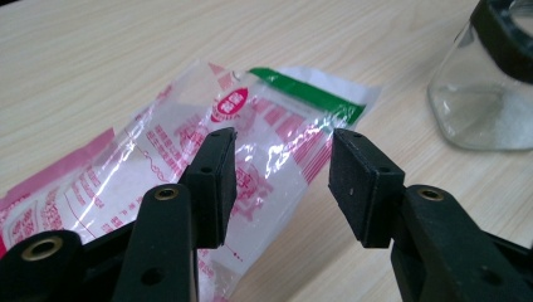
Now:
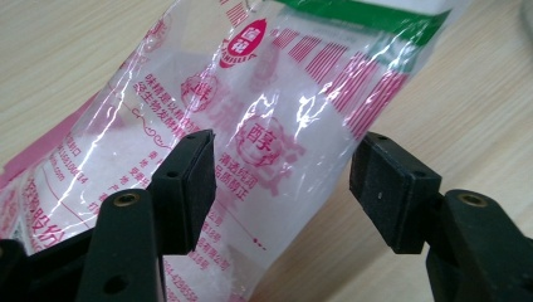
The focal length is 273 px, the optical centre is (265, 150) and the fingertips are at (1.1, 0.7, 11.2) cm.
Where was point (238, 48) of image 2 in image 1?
[226, 108]
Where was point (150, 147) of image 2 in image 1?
[154, 181]
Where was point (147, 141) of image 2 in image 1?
[152, 176]
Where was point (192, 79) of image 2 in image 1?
[189, 129]
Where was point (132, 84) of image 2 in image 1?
[144, 132]
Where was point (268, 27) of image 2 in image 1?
[249, 94]
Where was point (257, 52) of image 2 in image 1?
[240, 113]
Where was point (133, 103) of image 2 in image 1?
[144, 147]
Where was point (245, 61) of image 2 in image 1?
[231, 119]
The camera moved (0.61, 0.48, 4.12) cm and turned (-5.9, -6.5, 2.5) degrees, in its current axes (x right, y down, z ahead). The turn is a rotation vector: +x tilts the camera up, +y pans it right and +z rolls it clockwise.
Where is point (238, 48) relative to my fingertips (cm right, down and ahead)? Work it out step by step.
Same point in image 1: (226, 108)
Lens distortion: small
Without the rotation = (226, 108) rotated by (5.9, 6.5, -2.5) degrees = (254, 80)
Disparity in y = 80 - 48 = 32 px
Pixels from centre = 80 - 150 = -70 px
Depth = (focal length · move down - pixels from centre · move ahead) / disparity = (273 · 0.48 - (-70) · 4.12) / 32 = (131.04 - (-288.4)) / 32 = 419.44 / 32 = 13.1 cm
Right of the camera = (x - centre x) · depth / focal length = (238 - 265) · 13.1 / 273 = -1.3 cm
Down from the camera = (y - centre y) · depth / focal length = (48 - 150) · 13.1 / 273 = -4.9 cm
Offset = (right, down, depth) - fingertips = (-1.3, -4.9, 13.1) - (1.1, 0.7, 11.2) = (-2.4, -5.6, 1.9) cm
Is that point where the fingertips would close? no
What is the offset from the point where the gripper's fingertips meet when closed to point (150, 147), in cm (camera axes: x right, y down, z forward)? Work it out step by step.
Same point in image 1: (154, 181)
Lens distortion: small
Without the rotation = (154, 181) rotated by (5.9, 6.5, -2.5) degrees = (190, 156)
Disparity in x = 190 - 150 = 40 px
Pixels from centre = 190 - 265 = -75 px
Depth = (focal length · move right - pixels from centre · move ahead) / disparity = (273 · 0.61 - (-75) · 4.12) / 40 = (166.53 - (-309)) / 40 = 475.53 / 40 = 11.9 cm
Right of the camera = (x - centre x) · depth / focal length = (150 - 265) · 11.9 / 273 = -5.0 cm
Down from the camera = (y - centre y) · depth / focal length = (147 - 150) · 11.9 / 273 = -0.1 cm
Offset = (right, down, depth) - fingertips = (-5.0, -0.1, 11.9) - (1.1, 0.7, 11.2) = (-6.1, -0.8, 0.7) cm
Is that point where the fingertips would close? no
